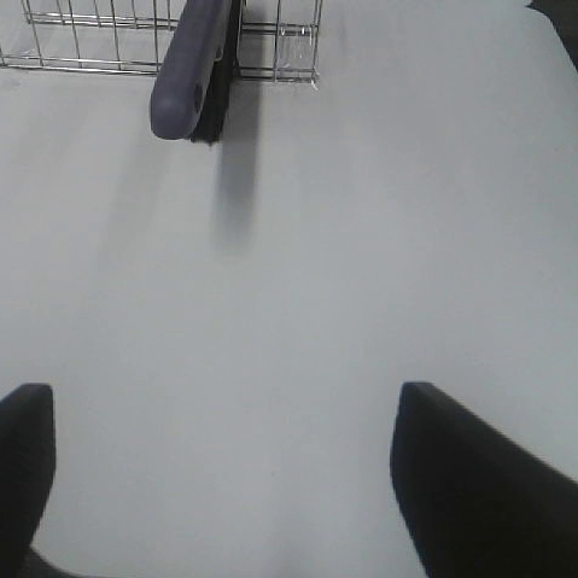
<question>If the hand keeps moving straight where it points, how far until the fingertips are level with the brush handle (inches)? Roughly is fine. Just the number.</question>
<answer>10</answer>
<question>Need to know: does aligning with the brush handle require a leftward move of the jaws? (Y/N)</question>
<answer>Y.</answer>
